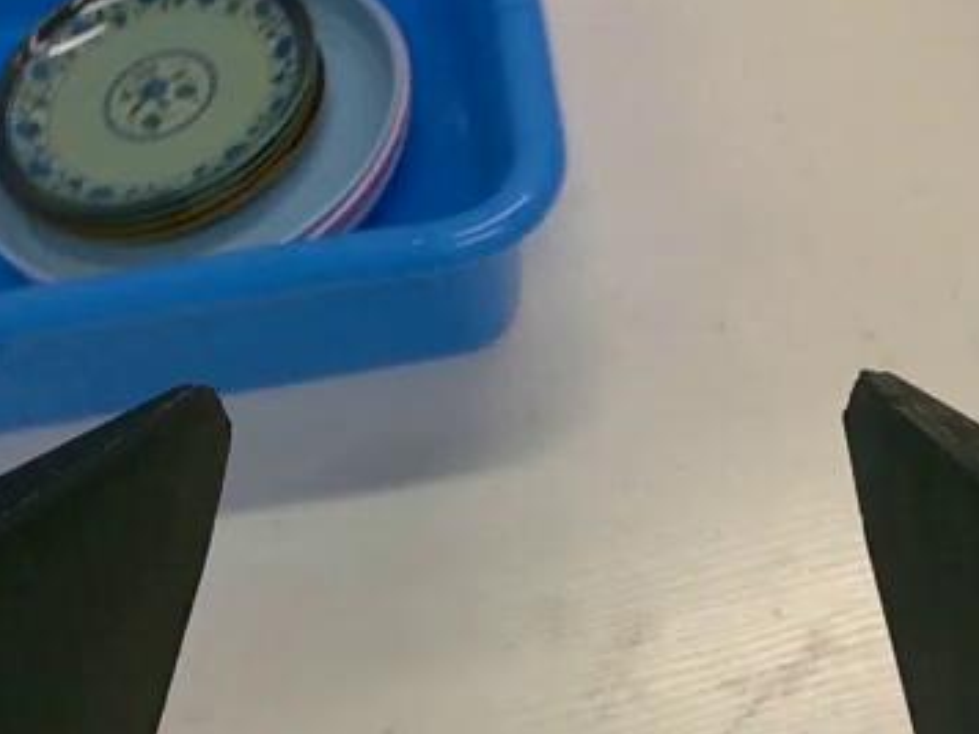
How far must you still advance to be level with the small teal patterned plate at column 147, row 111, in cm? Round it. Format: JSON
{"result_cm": 29}
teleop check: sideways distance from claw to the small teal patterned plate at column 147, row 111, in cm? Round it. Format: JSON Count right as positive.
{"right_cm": -18}
